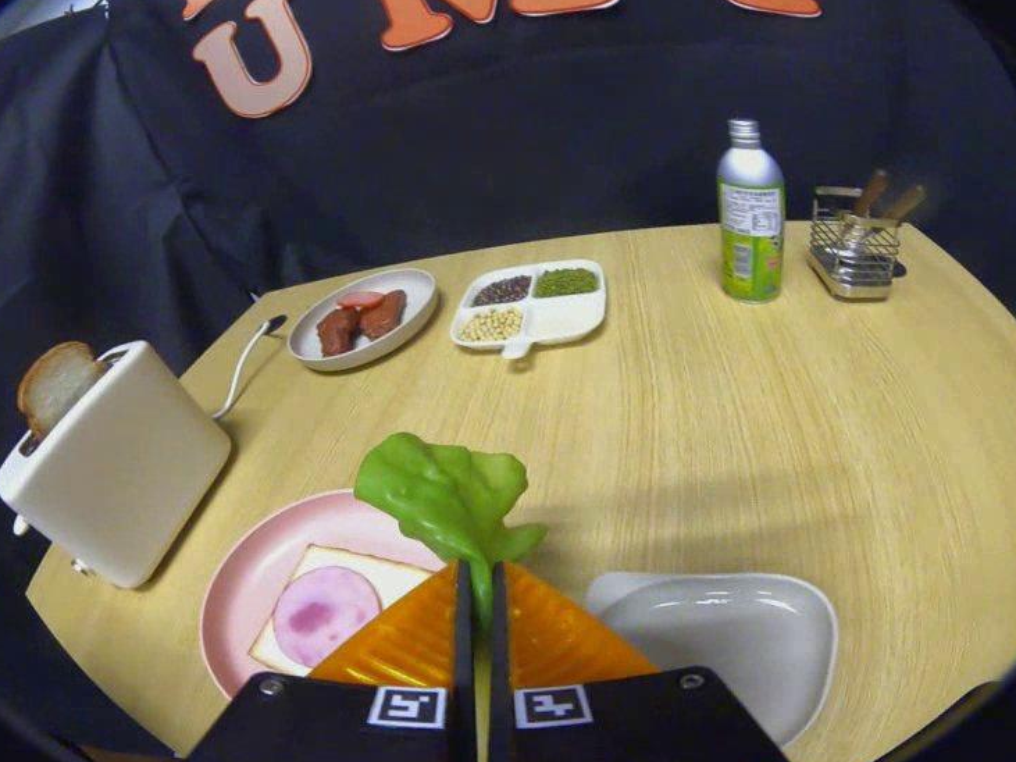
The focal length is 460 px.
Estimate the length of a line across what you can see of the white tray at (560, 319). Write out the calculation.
True span ≈ 16.3 cm
Edge pixels: (450, 325), (606, 294)
Span in pixels = √((606 - 450)² + (325 - 294)²) = 159 px
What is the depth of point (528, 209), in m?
0.695
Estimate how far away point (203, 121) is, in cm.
73.1
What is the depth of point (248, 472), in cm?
40.0
